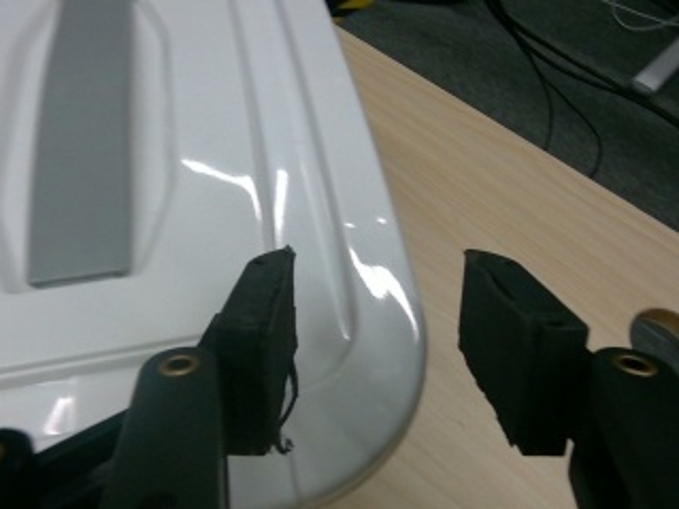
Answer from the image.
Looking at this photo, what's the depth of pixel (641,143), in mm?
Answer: about 1248 mm
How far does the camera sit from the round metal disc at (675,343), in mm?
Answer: about 275 mm
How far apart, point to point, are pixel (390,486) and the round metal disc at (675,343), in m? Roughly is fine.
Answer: about 0.20 m
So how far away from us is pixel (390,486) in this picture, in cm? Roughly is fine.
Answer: about 21 cm
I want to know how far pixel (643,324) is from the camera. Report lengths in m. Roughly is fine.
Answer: about 0.28 m
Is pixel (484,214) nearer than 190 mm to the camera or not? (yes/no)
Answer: no
